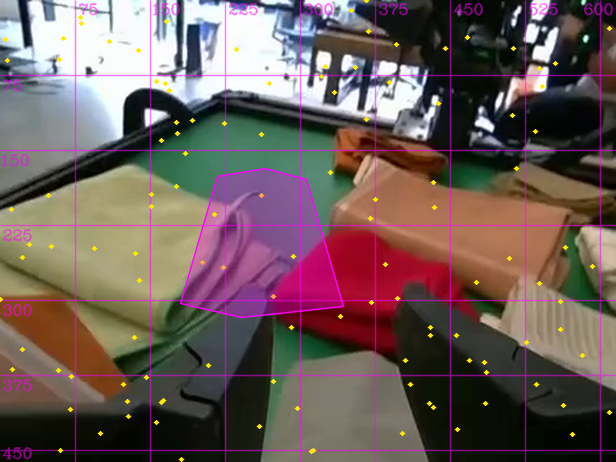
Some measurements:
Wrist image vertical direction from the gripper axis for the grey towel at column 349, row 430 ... down
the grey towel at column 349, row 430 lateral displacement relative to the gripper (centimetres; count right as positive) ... 1.8
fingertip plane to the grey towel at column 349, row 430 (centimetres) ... 7.4
